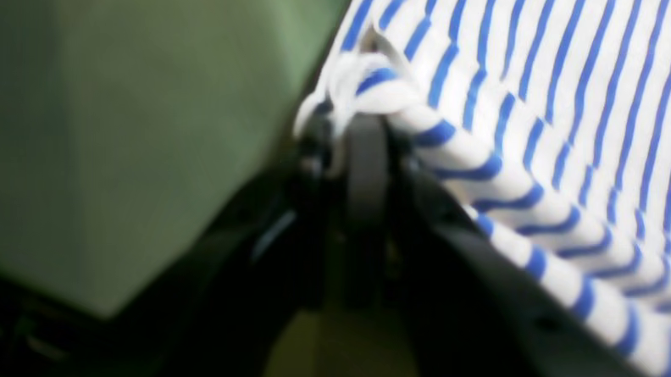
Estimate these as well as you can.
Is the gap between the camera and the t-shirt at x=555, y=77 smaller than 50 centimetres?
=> yes
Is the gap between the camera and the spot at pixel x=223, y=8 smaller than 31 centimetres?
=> yes
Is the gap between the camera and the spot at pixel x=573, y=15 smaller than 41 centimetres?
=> yes
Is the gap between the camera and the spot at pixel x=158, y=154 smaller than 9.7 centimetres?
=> no
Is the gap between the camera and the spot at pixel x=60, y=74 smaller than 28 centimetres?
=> yes
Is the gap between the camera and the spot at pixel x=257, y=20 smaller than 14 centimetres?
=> no
